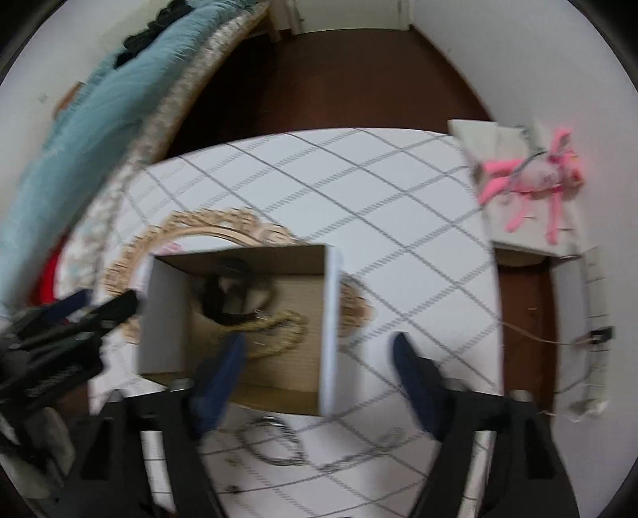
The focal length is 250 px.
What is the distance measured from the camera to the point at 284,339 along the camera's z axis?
0.23 m

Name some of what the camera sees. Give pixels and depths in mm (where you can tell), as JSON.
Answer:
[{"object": "box", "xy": [330, 318], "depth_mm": 160}, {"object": "pink plush toy", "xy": [534, 179]}]

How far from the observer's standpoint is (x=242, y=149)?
1.033 feet

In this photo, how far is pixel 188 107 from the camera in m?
0.55

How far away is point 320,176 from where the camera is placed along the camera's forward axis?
0.914 feet

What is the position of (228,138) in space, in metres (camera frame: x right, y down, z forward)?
(-0.410, -0.611, 0.964)

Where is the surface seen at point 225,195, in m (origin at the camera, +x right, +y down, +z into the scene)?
(-0.120, -0.098, 0.295)

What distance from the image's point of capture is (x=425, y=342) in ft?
0.69

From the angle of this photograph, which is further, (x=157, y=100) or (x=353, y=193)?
(x=157, y=100)

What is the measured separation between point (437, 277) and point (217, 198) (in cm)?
28.0

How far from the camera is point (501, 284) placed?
0.60 m

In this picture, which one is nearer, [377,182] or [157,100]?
[377,182]

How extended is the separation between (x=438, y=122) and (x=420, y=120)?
0.09 m

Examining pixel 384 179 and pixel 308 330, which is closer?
pixel 308 330

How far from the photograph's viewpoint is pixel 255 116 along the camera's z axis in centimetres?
98.2

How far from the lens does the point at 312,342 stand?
0.741ft

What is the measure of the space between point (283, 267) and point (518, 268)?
2.576 feet

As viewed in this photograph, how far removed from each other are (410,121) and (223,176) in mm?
909
